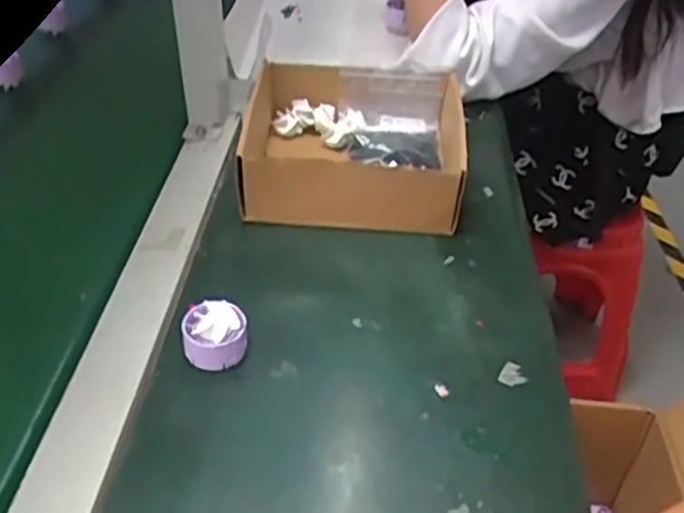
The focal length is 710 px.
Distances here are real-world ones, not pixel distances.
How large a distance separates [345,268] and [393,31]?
43.4 centimetres

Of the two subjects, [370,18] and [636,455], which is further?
[636,455]

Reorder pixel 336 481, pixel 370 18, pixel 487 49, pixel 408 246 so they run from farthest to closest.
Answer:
pixel 370 18, pixel 487 49, pixel 408 246, pixel 336 481

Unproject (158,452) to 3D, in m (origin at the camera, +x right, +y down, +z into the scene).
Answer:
(-0.118, 0.126, 0.455)

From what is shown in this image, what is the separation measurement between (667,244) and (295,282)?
1.39 meters

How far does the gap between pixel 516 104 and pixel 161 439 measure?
0.73m

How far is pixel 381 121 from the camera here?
29.75 inches

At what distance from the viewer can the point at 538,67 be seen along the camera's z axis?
0.79m

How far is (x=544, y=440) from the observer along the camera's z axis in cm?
48.5

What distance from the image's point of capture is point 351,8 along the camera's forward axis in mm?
1006

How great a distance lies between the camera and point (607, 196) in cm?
103.6

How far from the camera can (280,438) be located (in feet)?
1.56

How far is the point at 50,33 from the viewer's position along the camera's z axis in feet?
3.01

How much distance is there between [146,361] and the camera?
51.4cm

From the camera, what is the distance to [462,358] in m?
0.54

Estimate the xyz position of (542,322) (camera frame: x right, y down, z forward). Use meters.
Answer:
(0.161, 0.053, 0.569)

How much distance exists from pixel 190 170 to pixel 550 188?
1.820ft

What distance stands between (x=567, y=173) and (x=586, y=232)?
0.354ft

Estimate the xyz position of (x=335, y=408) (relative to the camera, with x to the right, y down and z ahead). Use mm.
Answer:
(-5, 107, 499)

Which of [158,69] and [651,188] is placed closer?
[158,69]

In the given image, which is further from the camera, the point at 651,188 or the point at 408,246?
the point at 651,188

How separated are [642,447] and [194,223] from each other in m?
0.80

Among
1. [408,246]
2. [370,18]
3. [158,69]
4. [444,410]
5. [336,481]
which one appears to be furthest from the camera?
[158,69]
